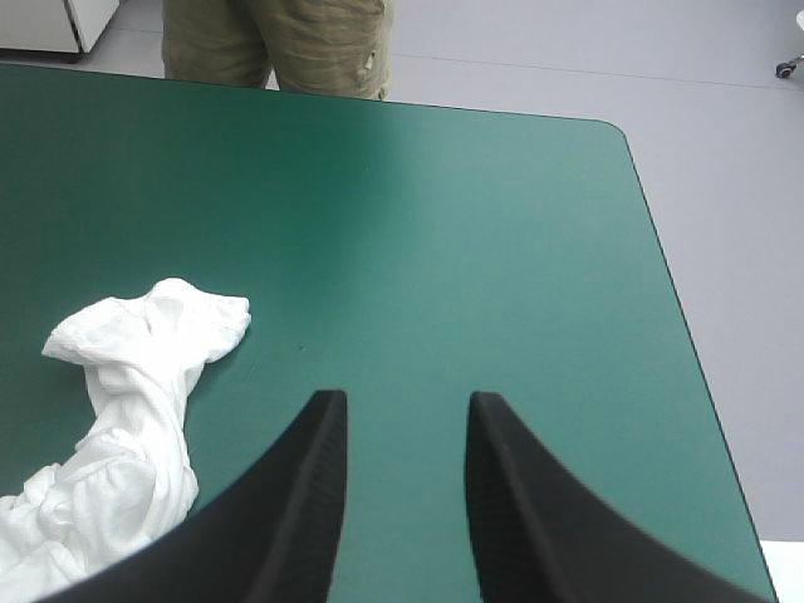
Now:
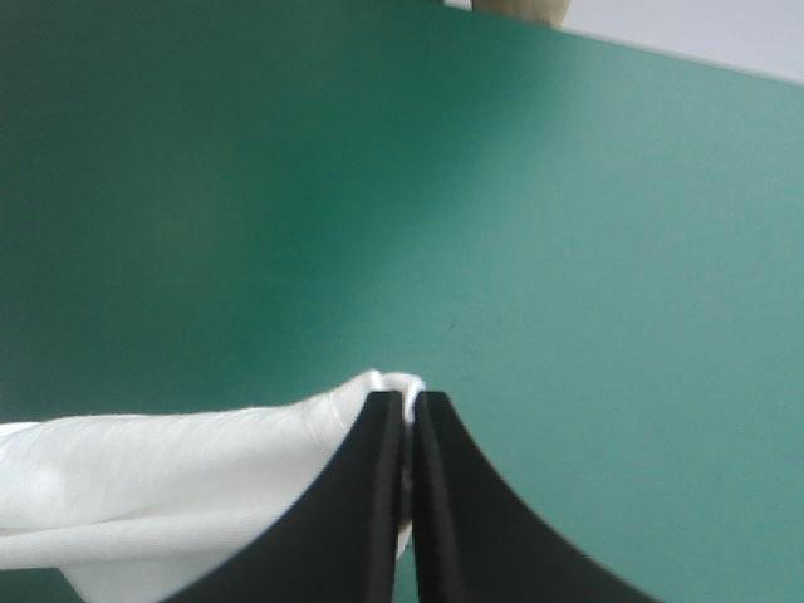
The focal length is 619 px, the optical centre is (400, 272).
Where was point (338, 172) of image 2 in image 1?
[133, 252]
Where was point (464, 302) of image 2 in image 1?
[270, 343]
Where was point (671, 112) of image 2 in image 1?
[433, 165]
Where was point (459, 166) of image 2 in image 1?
[253, 230]
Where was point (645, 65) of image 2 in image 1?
[406, 133]
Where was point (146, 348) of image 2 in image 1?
out of view
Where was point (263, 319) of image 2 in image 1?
[59, 399]
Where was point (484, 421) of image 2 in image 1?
hidden
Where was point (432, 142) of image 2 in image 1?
[226, 214]
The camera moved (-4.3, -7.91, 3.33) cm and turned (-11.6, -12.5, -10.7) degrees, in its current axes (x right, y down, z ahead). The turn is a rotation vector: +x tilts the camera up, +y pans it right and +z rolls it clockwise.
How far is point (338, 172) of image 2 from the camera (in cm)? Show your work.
Same point in image 1: (133, 252)
Lens distortion: small
Corrected for the turn = (133, 252) rotated by (11.6, 12.5, 10.7) degrees = (294, 94)
Shift in y = 94 − 172 = -78 px
Pixels from centre = 94 − 272 = -178 px
Depth = (focal length × move down − pixels from centre × move ahead) / shift = (619 × (-7.91) − (-178) × 3.33) / (-78) = (-4896.29 − (-592.74)) / (-78) = -4303.55 / (-78) = 55.2 cm
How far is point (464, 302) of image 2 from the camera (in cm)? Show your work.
Same point in image 1: (270, 343)
Lens distortion: small
Corrected for the turn = (270, 343) rotated by (11.6, 12.5, 10.7) degrees = (408, 205)
Shift in y = 205 − 302 = -97 px
Pixels from centre = 205 − 272 = -67 px
Depth = (focal length × move down − pixels from centre × move ahead) / shift = (619 × (-7.91) − (-67) × 3.33) / (-97) = (-4896.29 − (-223.11)) / (-97) = -4673.18 / (-97) = 48.2 cm
